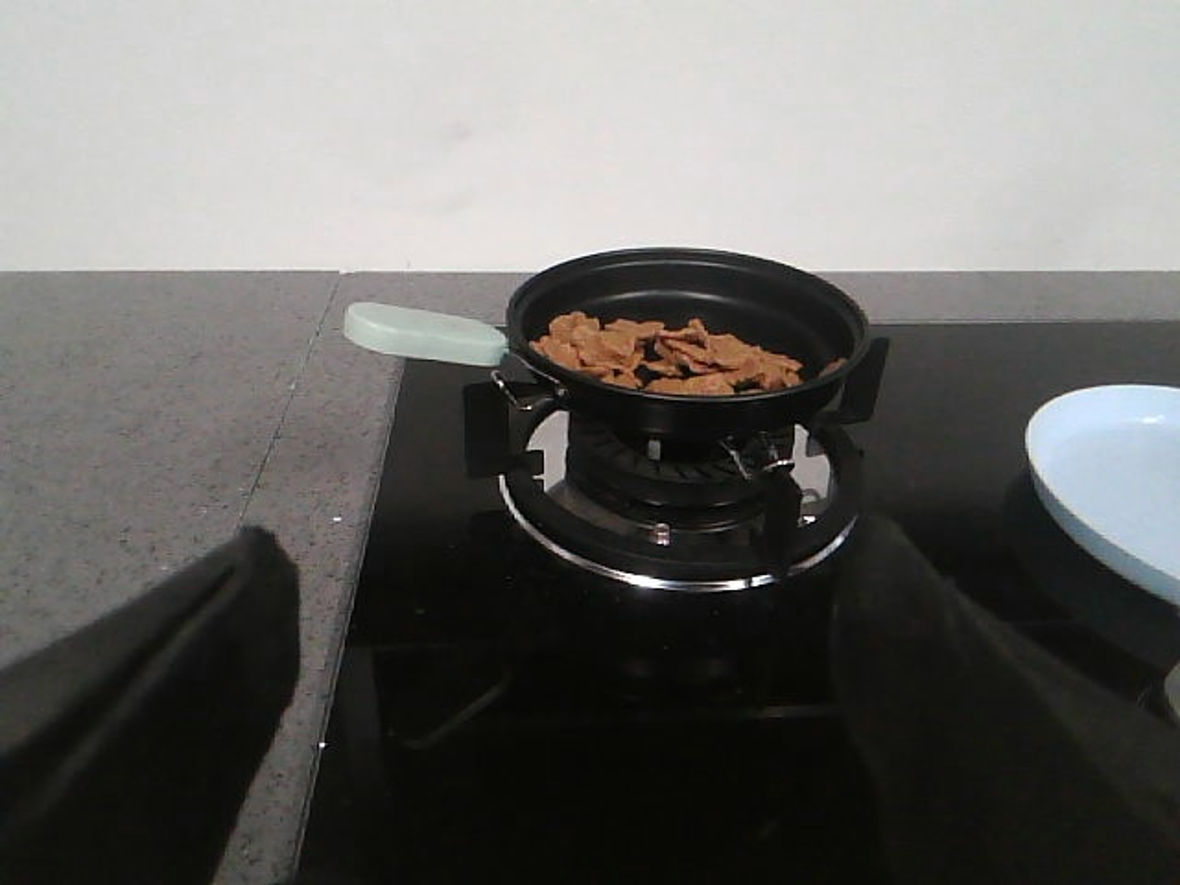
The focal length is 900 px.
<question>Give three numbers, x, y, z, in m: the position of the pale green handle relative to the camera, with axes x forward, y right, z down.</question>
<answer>[0.328, -0.072, -0.026]</answer>
